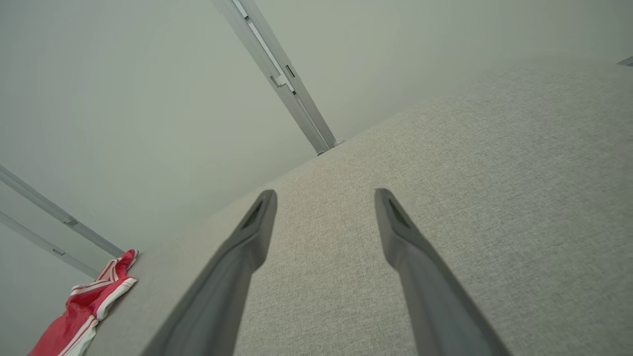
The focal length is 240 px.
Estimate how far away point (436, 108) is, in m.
0.376
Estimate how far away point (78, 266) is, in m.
0.886
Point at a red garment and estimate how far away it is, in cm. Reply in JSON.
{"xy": [69, 334], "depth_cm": 41.3}
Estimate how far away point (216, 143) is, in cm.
76.3
